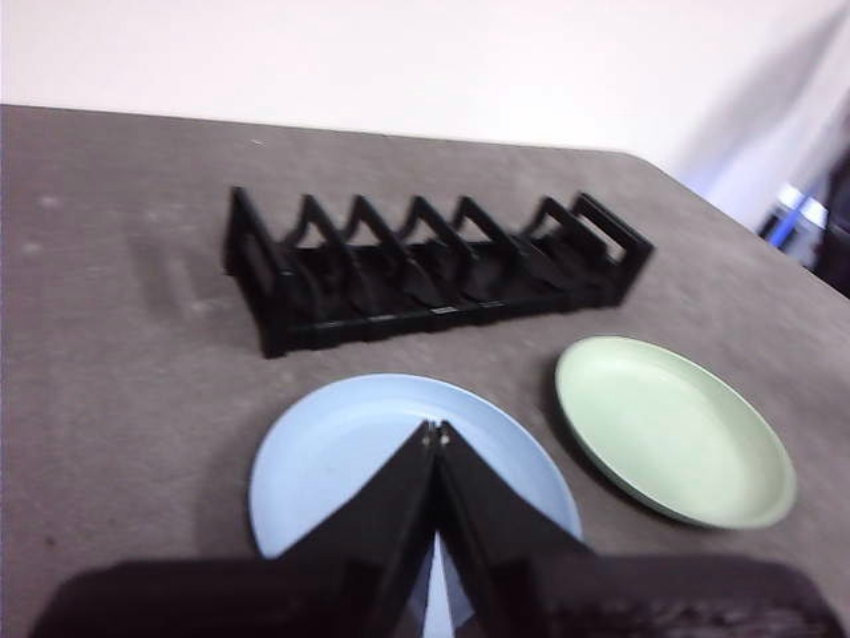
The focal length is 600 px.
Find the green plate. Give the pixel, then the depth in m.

(671,425), 0.521m

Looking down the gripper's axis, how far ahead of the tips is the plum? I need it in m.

I don't see a plum.

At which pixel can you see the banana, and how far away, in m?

I can't answer that: there isn't a banana in the photo.

